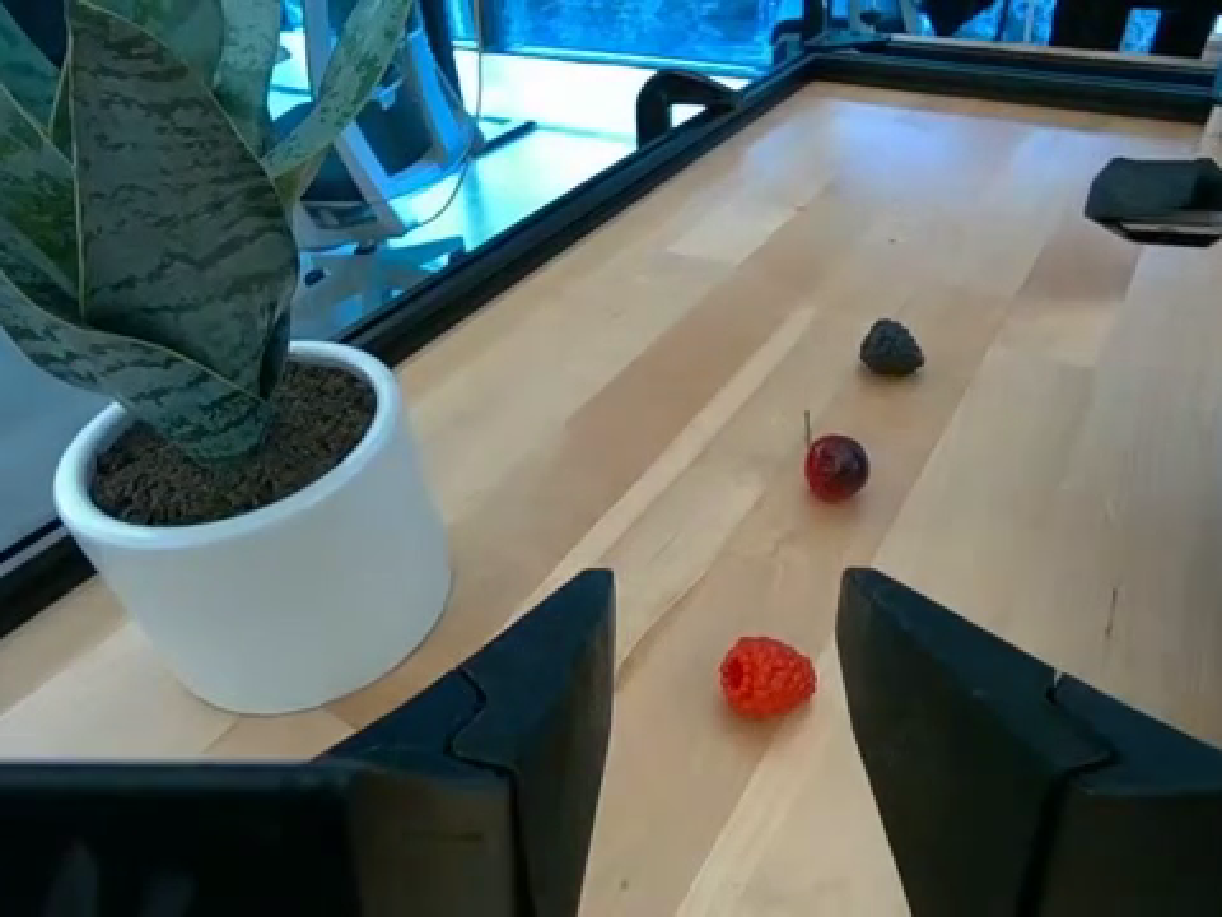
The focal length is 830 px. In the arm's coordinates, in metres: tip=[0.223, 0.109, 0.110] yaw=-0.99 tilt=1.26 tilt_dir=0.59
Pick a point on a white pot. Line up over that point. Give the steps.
White pot: pixel (268, 546)
Spot straight below the gripper: below the picture
Error right in the picture ~ -0.109 m
Error up in the picture ~ 0.074 m
Picture right, in the arm's axes = (cos(yaw), sin(yaw)) = (cos(-0.99), sin(-0.99)) = (0.549, -0.836)
Picture up, in the arm's axes = (-sin(yaw), cos(yaw)) = (0.836, 0.549)
Move = error right * picture right + error up * picture up = -0.109 * (0.549, -0.836) + 0.074 * (0.836, 0.549) = (0.002, 0.132) m
New position = tip + move = (0.223, 0.109) + (0.002, 0.132) = (0.225, 0.241) m
Distance to move = sqrt(0.002**2 + 0.132**2) = 0.132 m
Lined up already (within 0.02 m)? 0.132 >= 0.02, so no
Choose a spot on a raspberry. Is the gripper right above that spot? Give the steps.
Raspberry: pixel (767, 673)
Spot straight below the gripper: below the picture
Error right in the picture ~ 0.017 m
Error up in the picture ~ 0.071 m
Picture right, in the arm's axes = (cos(yaw), sin(yaw)) = (cos(-0.99), sin(-0.99)) = (0.549, -0.836)
Picture up, in the arm's axes = (-sin(yaw), cos(yaw)) = (0.836, 0.549)
Move = error right * picture right + error up * picture up = 0.017 * (0.549, -0.836) + 0.071 * (0.836, 0.549) = (0.069, 0.025) m
New position = tip + move = (0.223, 0.109) + (0.069, 0.025) = (0.292, 0.134) m
Distance to move = sqrt(0.069**2 + 0.025**2) = 0.073 m
Lined up (within 0.02 m)? 0.073 >= 0.02, so no
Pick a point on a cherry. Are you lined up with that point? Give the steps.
Cherry: pixel (838, 464)
Spot straight below the gripper: below the picture
Error right in the picture ~ 0.052 m
Error up in the picture ~ 0.159 m
Picture right, in the arm's axes = (cos(yaw), sin(yaw)) = (cos(-0.99), sin(-0.99)) = (0.549, -0.836)
Picture up, in the arm's axes = (-sin(yaw), cos(yaw)) = (0.836, 0.549)
Move = error right * picture right + error up * picture up = 0.052 * (0.549, -0.836) + 0.159 * (0.836, 0.549) = (0.161, 0.044) m
New position = tip + move = (0.223, 0.109) + (0.161, 0.044) = (0.384, 0.153) m
Distance to move = sqrt(0.161**2 + 0.044**2) = 0.167 m
Lined up (within 0.02 m)? 0.167 >= 0.02, so no
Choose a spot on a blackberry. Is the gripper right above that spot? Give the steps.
Blackberry: pixel (894, 350)
Spot straight below the gripper: below the picture
Error right in the picture ~ 0.088 m
Error up in the picture ~ 0.236 m
Picture right, in the arm's axes = (cos(yaw), sin(yaw)) = (cos(-0.99), sin(-0.99)) = (0.549, -0.836)
Picture up, in the arm's axes = (-sin(yaw), cos(yaw)) = (0.836, 0.549)
Move = error right * picture right + error up * picture up = 0.088 * (0.549, -0.836) + 0.236 * (0.836, 0.549) = (0.246, 0.056) m
New position = tip + move = (0.223, 0.109) + (0.246, 0.056) = (0.469, 0.165) m
Distance to move = sqrt(0.246**2 + 0.056**2) = 0.252 m
Lined up (within 0.02 m)? 0.252 >= 0.02, so no
